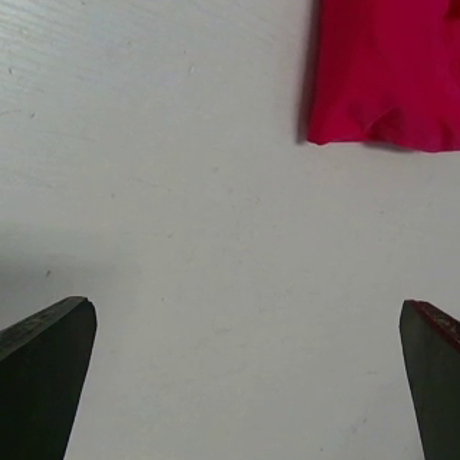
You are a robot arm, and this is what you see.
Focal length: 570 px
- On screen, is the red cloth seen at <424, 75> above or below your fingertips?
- Above.
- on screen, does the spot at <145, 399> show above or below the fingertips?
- Below.
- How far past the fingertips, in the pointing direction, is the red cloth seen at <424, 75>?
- 23.4 centimetres.
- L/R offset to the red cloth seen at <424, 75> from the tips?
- Right 10.6 centimetres.
